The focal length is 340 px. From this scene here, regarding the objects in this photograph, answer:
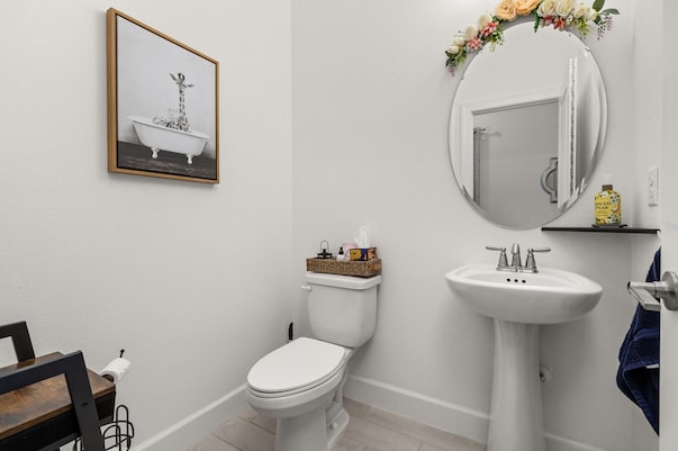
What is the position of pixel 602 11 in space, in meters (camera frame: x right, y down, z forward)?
(1.02, -0.83, 1.29)

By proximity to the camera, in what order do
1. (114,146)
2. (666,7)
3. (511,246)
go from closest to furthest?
(666,7) < (114,146) < (511,246)

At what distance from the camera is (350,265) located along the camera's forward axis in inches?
67.9

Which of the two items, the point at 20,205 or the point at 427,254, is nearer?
the point at 20,205

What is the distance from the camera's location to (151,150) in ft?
4.52

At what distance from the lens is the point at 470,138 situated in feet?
5.17

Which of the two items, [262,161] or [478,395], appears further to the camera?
[262,161]

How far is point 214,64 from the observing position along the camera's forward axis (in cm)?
162

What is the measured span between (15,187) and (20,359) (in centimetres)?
52

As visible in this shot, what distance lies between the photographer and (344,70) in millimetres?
1912

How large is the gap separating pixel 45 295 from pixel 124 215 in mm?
356

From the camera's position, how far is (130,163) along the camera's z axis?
51.7 inches

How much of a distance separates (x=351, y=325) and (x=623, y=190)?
1291 mm

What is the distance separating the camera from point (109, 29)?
124 cm

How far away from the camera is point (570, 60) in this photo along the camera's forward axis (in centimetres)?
136

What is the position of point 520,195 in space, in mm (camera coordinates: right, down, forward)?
(800, -134, 1476)

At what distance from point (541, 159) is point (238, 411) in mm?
1913

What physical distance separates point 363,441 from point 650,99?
1795mm

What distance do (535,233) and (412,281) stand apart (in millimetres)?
618

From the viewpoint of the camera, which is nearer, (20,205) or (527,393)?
(20,205)

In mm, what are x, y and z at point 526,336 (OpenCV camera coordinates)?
(741, 438, 1315)

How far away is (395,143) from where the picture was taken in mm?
1768

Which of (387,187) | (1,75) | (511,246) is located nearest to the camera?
(1,75)
